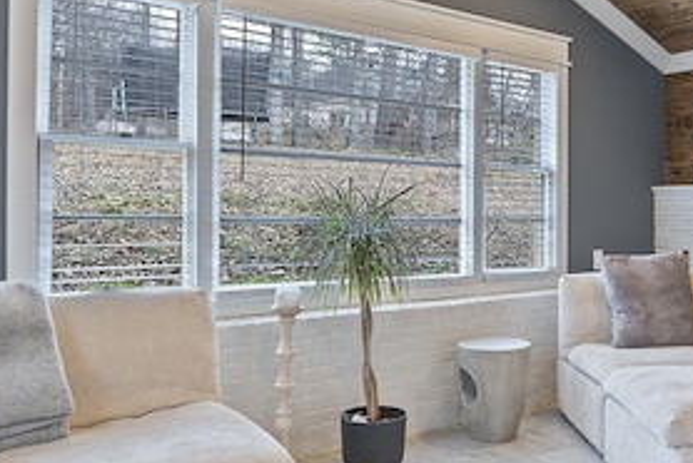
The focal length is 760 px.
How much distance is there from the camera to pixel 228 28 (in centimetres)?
379

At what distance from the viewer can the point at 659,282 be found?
397 centimetres

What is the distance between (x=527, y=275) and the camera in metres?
4.82

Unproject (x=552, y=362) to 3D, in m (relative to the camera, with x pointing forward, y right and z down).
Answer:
(4.66, 1.32, 0.84)

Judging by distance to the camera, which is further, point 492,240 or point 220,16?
point 492,240

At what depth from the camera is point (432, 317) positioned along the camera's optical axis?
4198 millimetres

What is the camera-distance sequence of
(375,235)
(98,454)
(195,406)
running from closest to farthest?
(98,454)
(195,406)
(375,235)

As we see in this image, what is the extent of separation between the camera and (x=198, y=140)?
12.1 feet

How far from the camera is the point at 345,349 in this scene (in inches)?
155

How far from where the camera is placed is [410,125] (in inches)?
172

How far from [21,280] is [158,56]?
3.73 ft

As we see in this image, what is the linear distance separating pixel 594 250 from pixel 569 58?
1349 millimetres

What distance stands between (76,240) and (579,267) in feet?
10.4

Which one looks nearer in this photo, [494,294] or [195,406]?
[195,406]

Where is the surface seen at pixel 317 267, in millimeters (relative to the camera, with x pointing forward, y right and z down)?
(3716, -111, 172)

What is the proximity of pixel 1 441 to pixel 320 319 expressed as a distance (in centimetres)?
156

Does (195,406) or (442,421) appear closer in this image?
(195,406)

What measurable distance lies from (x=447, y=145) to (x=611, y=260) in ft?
3.92

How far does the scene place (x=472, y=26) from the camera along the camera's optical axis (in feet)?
14.7

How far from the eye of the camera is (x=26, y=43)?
131 inches

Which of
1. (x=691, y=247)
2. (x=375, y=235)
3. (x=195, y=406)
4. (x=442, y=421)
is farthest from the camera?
(x=691, y=247)

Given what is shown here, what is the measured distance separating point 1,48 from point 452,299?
2536mm

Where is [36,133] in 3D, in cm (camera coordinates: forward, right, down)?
(336, -122, -40)
